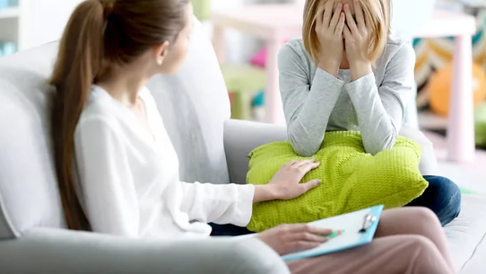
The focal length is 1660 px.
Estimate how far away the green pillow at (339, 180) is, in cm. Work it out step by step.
Endpoints: (246, 182), (421, 150)
True size ≈ 37.0 cm
Size in the image = √((421 − 246)² + (182 − 150)²) = 178 px
Depth = focal length × true size ÷ size in the image = 1660 × 37.0 ÷ 178 = 345.1 cm
